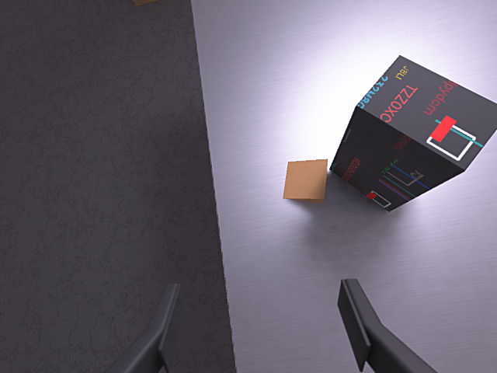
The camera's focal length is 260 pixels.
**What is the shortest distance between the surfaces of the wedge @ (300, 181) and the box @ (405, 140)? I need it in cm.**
About 0.5 centimeters.

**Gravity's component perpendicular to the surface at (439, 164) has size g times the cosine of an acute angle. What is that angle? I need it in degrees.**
About 90°.

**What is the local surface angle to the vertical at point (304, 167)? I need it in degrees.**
About 64°.

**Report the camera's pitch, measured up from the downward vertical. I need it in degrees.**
About 19°.

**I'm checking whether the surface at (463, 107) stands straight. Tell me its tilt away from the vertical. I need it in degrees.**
About 90°.

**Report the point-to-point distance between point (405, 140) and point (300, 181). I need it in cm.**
About 15.6 centimeters.

